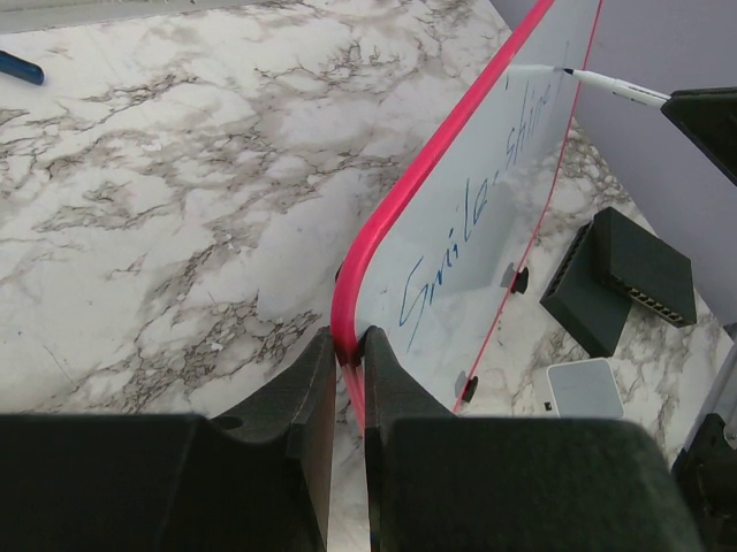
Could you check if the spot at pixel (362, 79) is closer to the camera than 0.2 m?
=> No
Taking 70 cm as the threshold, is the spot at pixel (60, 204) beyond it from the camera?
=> No
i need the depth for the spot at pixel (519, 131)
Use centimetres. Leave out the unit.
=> 25.8
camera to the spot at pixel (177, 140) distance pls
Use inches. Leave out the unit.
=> 15.0
